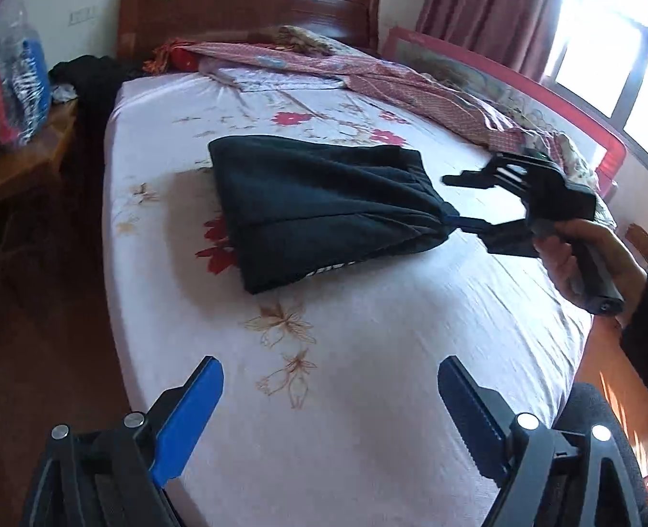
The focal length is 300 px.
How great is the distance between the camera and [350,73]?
1039 millimetres

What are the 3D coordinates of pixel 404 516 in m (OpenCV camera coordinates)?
(0.060, 0.187, 0.153)

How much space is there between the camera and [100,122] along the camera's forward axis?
2.830ft

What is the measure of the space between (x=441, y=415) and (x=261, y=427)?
15.4cm

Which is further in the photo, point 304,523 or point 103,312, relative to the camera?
point 103,312

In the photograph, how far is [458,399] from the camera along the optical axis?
0.277ft

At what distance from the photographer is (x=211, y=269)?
0.283m

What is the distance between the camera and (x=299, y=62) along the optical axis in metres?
1.036

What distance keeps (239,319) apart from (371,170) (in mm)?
261

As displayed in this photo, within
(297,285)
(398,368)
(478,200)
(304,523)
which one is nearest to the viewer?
(304,523)

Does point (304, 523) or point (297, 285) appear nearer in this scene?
point (304, 523)

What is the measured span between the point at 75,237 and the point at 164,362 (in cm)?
87.9

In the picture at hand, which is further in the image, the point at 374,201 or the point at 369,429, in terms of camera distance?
the point at 374,201

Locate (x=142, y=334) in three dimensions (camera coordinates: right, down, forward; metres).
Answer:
(-0.157, 0.059, 0.215)

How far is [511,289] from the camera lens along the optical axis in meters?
0.364

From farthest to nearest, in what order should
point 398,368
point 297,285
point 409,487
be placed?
point 297,285 > point 398,368 > point 409,487

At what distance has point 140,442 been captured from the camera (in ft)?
0.191

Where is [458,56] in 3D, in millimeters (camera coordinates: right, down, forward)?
(834, -1326, 1389)

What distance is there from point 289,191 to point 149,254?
16.6 cm

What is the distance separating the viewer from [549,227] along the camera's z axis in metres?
0.230

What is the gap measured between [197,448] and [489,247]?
37.2 centimetres

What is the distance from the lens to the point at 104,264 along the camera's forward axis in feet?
0.881

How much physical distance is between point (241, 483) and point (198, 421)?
12.0 centimetres
